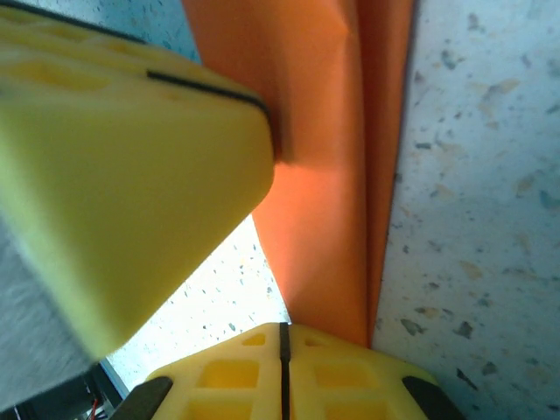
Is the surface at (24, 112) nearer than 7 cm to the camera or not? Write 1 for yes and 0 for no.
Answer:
1
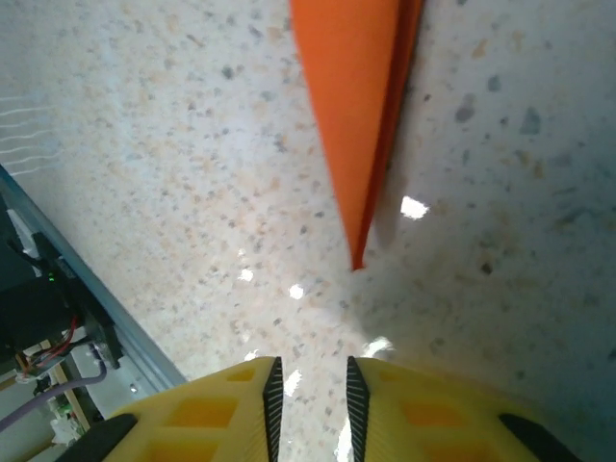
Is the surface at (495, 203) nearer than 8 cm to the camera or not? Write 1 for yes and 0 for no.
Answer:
1
